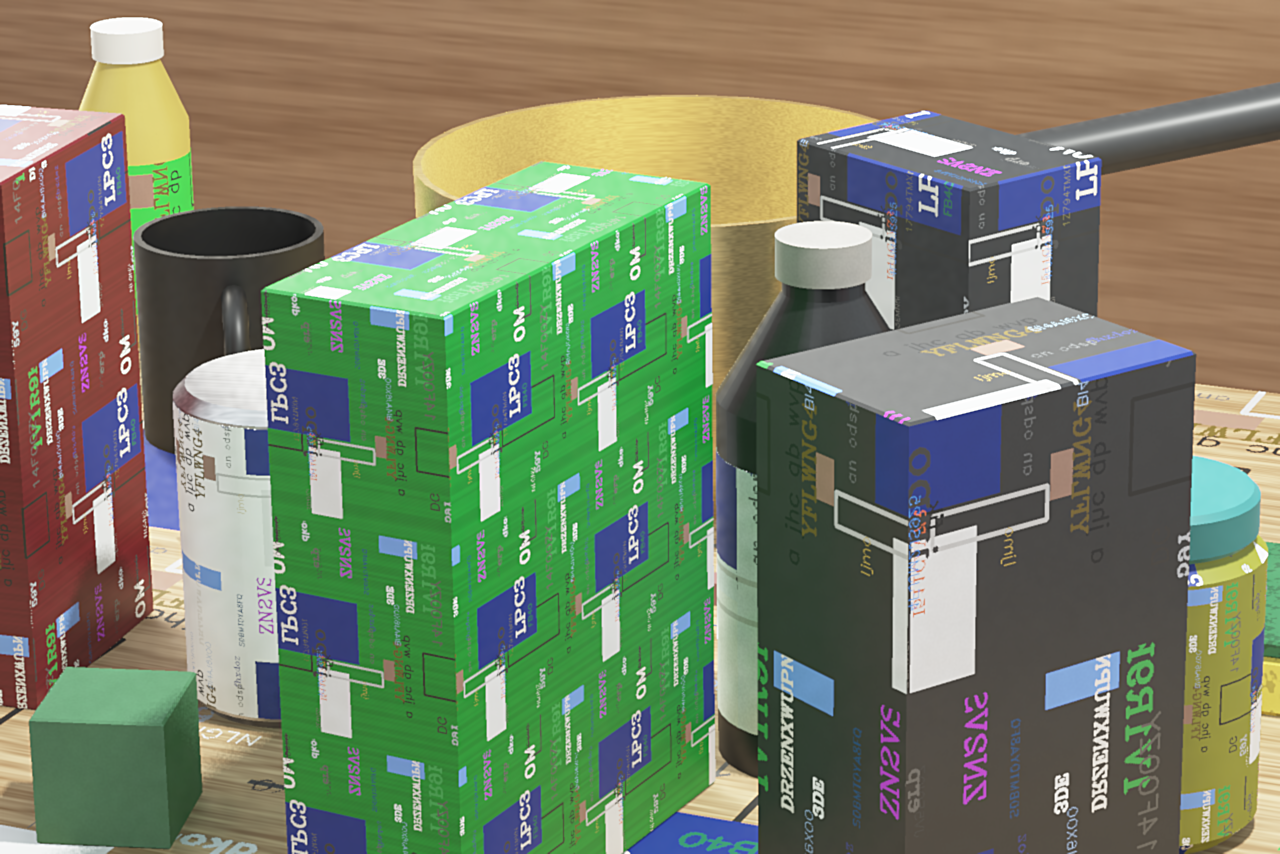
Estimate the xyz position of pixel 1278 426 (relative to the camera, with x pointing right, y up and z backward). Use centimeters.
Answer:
(25.4, 0.0, -154.6)

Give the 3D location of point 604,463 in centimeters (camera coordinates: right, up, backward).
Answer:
(-1.0, -1.1, -112.9)

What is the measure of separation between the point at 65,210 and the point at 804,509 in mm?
337

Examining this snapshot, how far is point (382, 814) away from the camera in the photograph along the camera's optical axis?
3.602ft

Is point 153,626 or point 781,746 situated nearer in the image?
point 781,746

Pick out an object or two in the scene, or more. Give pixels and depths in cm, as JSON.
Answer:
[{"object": "block", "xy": [116, 758], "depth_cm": 117.6}]

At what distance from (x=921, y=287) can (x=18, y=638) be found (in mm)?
321

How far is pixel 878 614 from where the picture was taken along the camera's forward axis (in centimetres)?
103.1

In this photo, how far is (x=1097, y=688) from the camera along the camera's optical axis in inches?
42.12

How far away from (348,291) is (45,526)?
0.259 metres

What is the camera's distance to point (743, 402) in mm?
1196

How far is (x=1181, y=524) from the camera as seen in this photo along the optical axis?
1.072 m

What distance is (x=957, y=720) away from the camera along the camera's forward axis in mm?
1042

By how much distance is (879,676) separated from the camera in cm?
103.7

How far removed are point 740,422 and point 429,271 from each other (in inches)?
6.04

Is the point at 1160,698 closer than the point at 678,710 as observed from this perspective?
Yes

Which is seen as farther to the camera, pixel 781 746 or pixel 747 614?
pixel 747 614

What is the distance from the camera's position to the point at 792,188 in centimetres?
159.4
